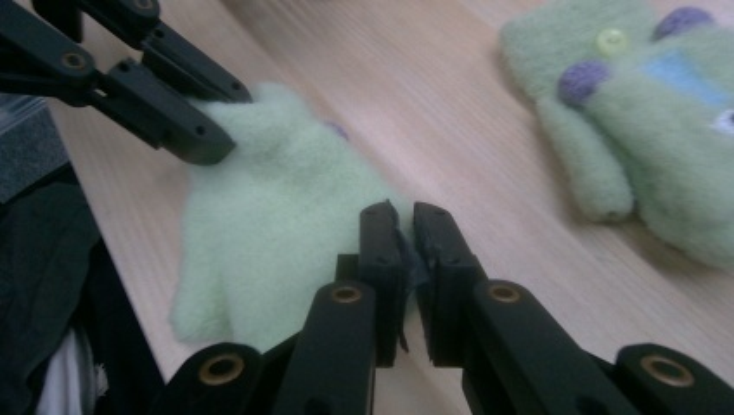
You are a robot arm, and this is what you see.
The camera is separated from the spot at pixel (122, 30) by 0.13 m.
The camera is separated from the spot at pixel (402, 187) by 0.15 m.
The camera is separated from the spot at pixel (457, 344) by 0.07 m.
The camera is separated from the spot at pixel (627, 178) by 0.12 m.
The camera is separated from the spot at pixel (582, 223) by 0.13 m.
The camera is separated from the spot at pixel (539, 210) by 0.14 m.
